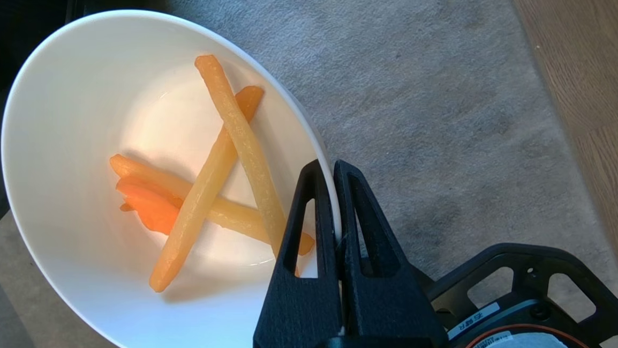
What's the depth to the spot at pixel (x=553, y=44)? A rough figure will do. 68 cm
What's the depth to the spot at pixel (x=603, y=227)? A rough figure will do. 72 cm
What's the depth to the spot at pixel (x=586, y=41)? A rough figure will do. 67 cm
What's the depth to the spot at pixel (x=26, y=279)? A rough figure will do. 95 cm
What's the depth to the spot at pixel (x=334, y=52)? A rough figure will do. 74 cm
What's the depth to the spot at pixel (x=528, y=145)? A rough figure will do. 72 cm
